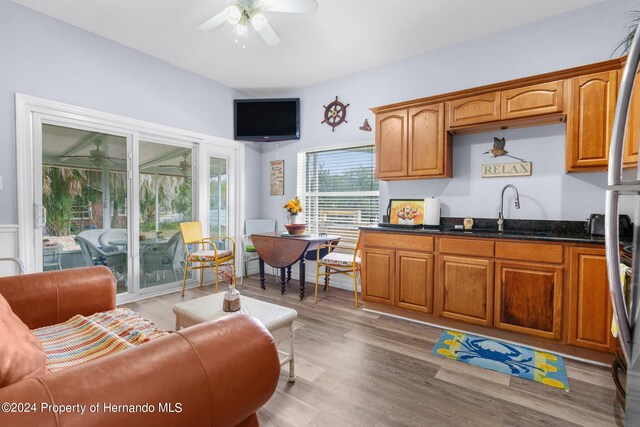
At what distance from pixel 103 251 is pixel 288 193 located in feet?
7.87

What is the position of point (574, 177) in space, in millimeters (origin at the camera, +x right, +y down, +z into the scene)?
(2191, -310, 2666)

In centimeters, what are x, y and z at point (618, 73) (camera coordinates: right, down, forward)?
(217, -102, 225)

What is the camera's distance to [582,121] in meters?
2.39

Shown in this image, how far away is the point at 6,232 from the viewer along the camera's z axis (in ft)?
8.46

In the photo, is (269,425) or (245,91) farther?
(245,91)

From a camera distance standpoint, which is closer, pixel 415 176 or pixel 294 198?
pixel 415 176

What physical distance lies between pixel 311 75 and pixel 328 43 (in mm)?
841

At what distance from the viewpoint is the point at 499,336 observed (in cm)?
255

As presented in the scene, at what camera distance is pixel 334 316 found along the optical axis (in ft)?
10.2

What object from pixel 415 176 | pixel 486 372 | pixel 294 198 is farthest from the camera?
pixel 294 198

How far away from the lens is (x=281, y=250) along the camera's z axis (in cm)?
369

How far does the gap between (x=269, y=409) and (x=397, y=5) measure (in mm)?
3126

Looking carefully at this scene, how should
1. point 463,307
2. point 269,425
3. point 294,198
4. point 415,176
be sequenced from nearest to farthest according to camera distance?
point 269,425
point 463,307
point 415,176
point 294,198

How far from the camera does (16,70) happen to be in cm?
261

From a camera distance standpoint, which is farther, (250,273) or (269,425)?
(250,273)

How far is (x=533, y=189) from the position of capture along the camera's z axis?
2840 millimetres

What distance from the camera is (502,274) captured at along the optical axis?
97.0 inches

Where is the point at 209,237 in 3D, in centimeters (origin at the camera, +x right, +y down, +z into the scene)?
(-150, 33, 420)

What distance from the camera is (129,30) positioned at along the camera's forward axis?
301 cm

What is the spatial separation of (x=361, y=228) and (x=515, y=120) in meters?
1.68

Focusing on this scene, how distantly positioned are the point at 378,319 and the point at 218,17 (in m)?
3.00

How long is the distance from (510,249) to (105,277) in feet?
9.34
